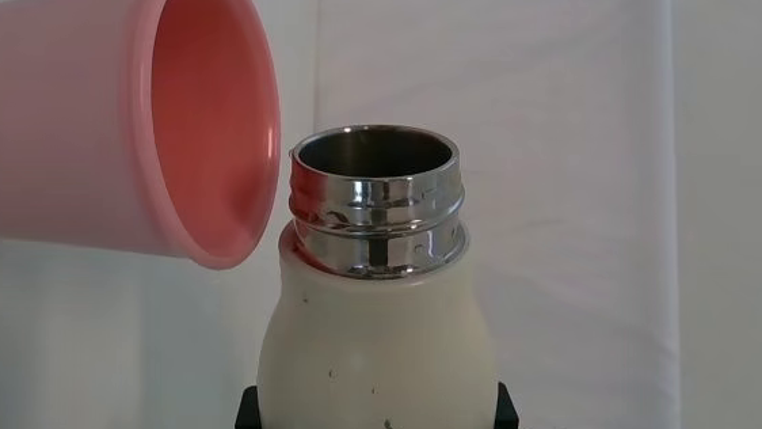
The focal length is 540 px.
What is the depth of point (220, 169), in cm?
14.5
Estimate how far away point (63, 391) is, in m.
0.18
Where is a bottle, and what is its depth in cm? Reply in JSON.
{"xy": [378, 382], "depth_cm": 12.5}
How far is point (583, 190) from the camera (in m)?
0.42
